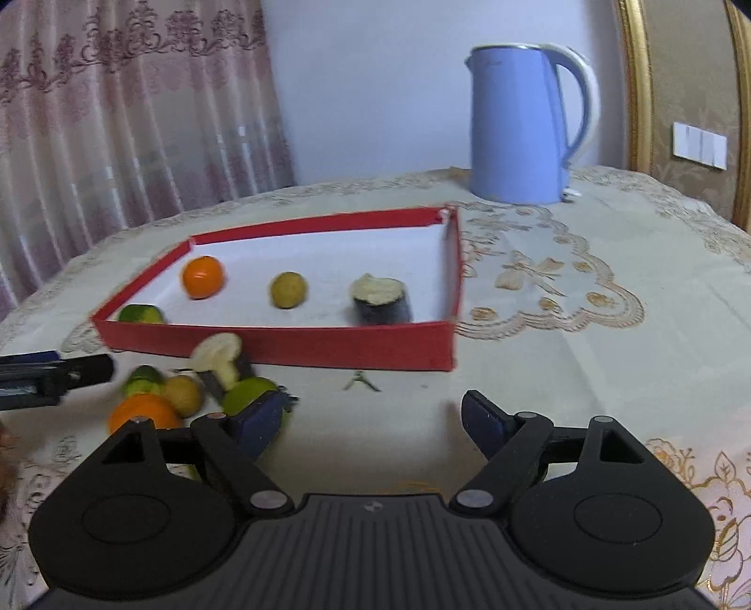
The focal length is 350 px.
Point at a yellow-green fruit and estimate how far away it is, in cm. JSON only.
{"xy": [287, 289], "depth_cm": 26.7}
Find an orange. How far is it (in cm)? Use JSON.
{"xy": [202, 274], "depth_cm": 30.3}
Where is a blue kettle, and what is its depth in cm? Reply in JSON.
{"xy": [522, 153], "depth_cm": 40.4}
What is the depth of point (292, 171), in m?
1.365
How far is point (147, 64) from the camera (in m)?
0.714
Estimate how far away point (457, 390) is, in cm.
18.5
